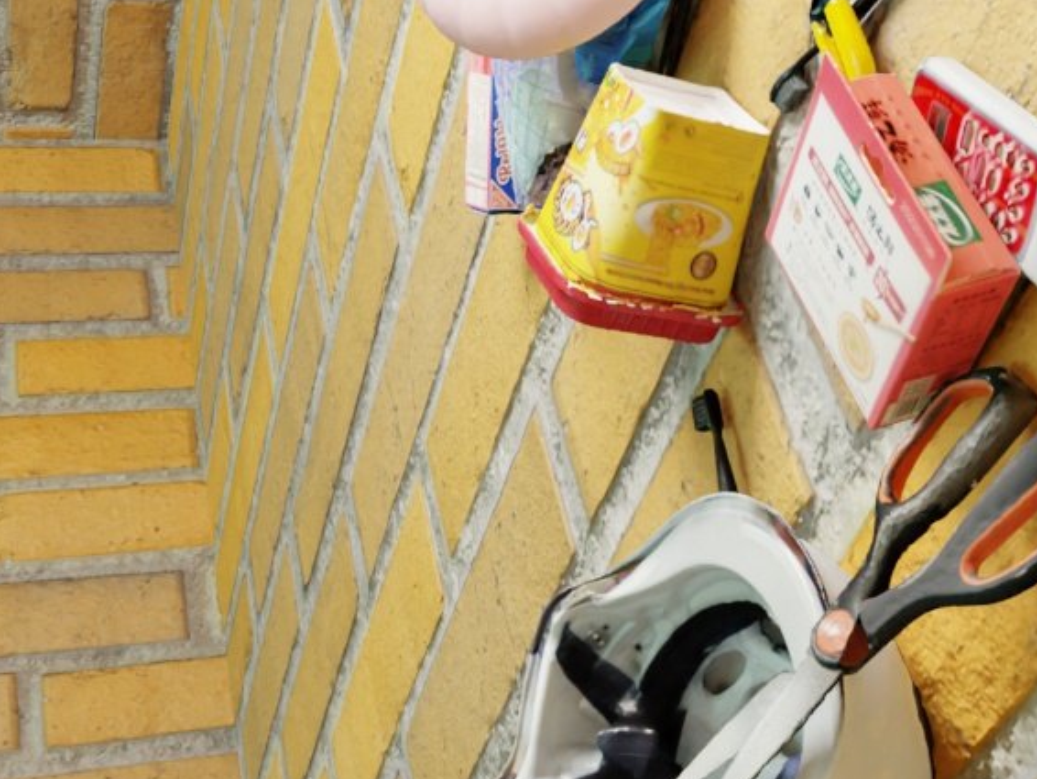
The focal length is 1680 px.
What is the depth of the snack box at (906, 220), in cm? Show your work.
Endpoints: (813, 84), (971, 368)
True size ≈ 13.7 cm
Size in the image = √((971 − 813)² + (368 − 84)²) = 325 px
Distance from the camera = focal length × true size / size in the image = 1680 × 13.7 / 325 = 70.8 cm
